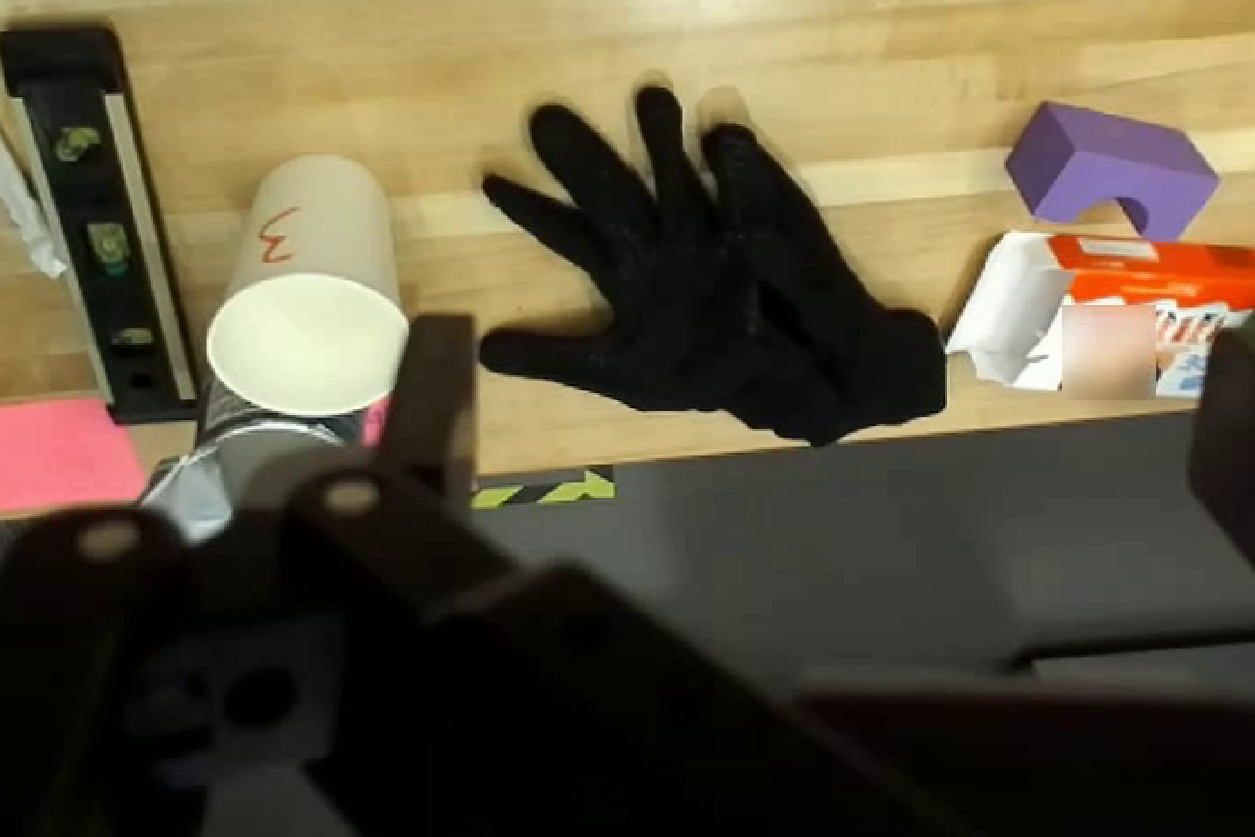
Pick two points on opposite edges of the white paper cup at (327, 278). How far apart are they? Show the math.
Physical size ≈ 10.7 cm
Endpoints: (281, 412), (365, 170)
Size in pixels = √((365 − 281)² + (412 − 170)²) = 256 px
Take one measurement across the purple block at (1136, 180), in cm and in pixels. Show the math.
Physical size ≈ 8.8 cm
Endpoints: (1010, 152), (1209, 196)
Size in pixels = √((1209 − 1010)² + (196 − 152)²) = 204 px
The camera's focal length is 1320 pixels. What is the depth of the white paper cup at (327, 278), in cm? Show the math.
Depth = focal length × physical size ÷ size in pixels = 1320 × 10.7 ÷ 256 = 55.2 cm
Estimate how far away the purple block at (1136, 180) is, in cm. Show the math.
Depth = focal length × physical size ÷ size in pixels = 1320 × 8.8 ÷ 204 = 56.9 cm
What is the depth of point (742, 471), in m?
2.407
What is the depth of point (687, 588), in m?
2.640
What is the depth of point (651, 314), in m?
0.601
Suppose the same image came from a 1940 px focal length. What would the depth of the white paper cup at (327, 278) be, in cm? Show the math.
Depth = focal length × physical size ÷ size in pixels = 1940 × 10.7 ÷ 256 = 81.1 cm
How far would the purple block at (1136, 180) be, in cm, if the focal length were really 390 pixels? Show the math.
Depth = focal length × physical size ÷ size in pixels = 390 × 8.8 ÷ 204 = 16.8 cm
